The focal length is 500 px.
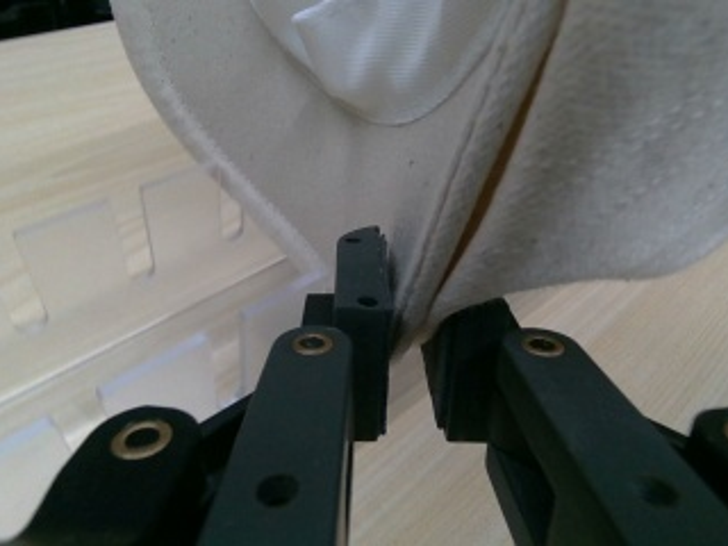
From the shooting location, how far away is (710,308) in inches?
9.72

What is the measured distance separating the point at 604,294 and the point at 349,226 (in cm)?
17.3

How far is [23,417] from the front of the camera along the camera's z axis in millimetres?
174

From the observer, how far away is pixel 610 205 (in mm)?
70

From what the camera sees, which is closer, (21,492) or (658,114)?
(658,114)

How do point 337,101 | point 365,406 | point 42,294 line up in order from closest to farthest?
point 365,406 < point 337,101 < point 42,294

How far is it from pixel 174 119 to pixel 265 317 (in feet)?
0.267

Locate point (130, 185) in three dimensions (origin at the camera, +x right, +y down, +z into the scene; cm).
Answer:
(-12.4, -4.7, 26.3)

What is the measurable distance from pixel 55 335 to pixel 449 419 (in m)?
0.155

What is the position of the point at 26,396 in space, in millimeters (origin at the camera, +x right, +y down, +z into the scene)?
(-123, 45, 179)

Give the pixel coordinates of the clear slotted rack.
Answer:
(58, 331)

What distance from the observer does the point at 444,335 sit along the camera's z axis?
0.288 feet

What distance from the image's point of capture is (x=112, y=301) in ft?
0.608

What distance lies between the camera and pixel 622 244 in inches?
2.89

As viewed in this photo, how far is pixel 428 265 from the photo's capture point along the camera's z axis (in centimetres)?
8.3

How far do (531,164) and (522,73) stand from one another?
0.012 m

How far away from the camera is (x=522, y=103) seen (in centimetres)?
6.5

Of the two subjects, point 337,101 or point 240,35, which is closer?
point 337,101
